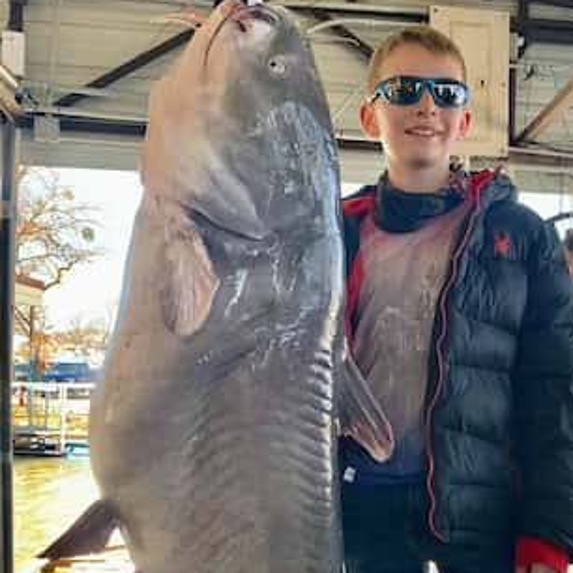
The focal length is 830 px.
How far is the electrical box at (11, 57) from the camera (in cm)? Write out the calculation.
Edge pixels: (16, 29), (16, 80)
True size ≈ 25.3 cm
Size in pixels = 80 - 29 = 51 px
Distance from the camera = focal length · true size / size in pixels = 830 · 25.3 / 51 = 411.7 cm
